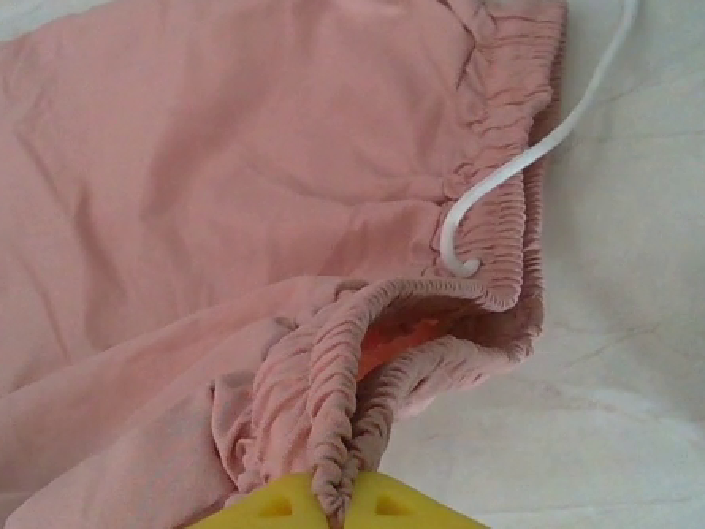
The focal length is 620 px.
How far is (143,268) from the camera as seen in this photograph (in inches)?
15.47

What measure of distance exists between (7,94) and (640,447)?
494mm

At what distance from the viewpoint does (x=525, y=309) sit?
0.235 m

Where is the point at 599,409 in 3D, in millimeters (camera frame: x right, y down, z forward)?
(106, 62, 270)

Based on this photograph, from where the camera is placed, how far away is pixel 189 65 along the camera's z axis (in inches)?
14.60

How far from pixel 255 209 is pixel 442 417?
14.9 centimetres

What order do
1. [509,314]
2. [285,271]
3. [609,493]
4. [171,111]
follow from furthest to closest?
[171,111] > [285,271] > [609,493] > [509,314]

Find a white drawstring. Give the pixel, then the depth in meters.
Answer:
(503, 175), 0.254 meters

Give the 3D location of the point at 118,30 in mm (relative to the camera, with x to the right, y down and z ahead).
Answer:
(-158, -157, 413)

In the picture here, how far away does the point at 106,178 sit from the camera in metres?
0.414

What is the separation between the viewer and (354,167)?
319 mm

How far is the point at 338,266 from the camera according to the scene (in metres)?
0.316

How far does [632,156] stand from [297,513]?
0.239 meters

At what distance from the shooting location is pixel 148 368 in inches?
13.05

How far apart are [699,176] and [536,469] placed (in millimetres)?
142

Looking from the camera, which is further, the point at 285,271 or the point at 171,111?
the point at 171,111

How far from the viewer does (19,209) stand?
465 millimetres

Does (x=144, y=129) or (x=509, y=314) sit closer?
(x=509, y=314)
